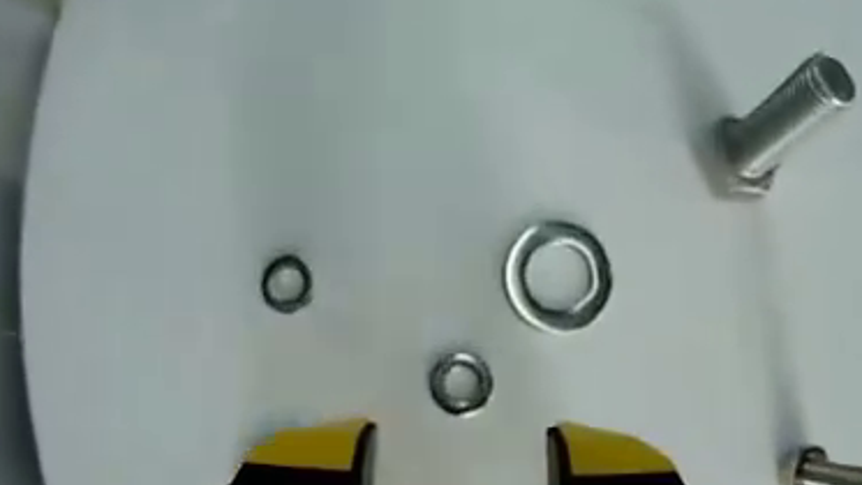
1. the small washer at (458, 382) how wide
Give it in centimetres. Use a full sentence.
To grasp the small washer at (458, 382), the gripper must open about 1.9 centimetres.
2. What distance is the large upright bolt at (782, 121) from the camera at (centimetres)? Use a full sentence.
Along the camera's viewing axis, the large upright bolt at (782, 121) is 11.9 centimetres out.
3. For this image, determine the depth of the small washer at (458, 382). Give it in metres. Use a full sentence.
In camera coordinates, the small washer at (458, 382) has a depth of 0.141 metres.
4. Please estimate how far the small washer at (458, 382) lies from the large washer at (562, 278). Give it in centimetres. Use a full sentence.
Measured in 3D, the distance from the small washer at (458, 382) to the large washer at (562, 278) is 4.5 centimetres.
